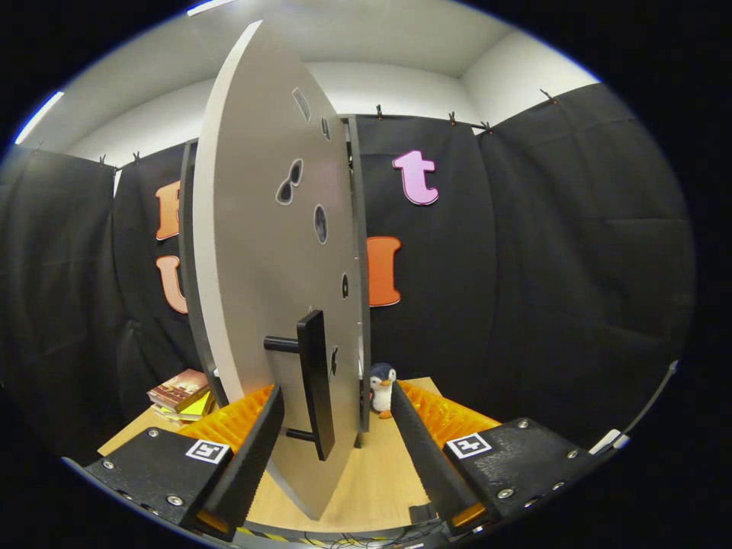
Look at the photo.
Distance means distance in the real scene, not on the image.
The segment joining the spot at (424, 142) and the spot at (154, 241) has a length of 1271 mm.
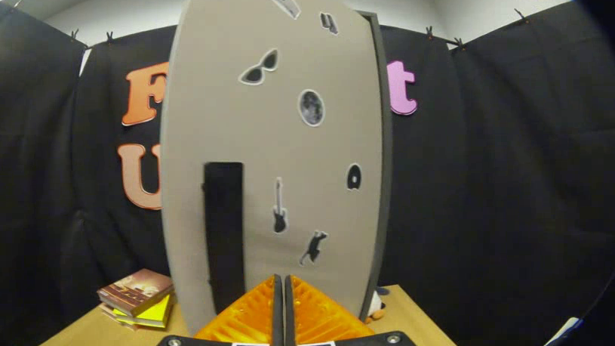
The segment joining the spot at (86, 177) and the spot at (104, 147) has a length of 187 mm.
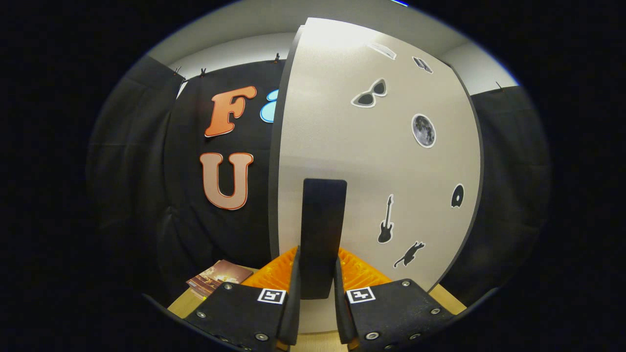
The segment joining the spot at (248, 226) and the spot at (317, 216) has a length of 747 mm.
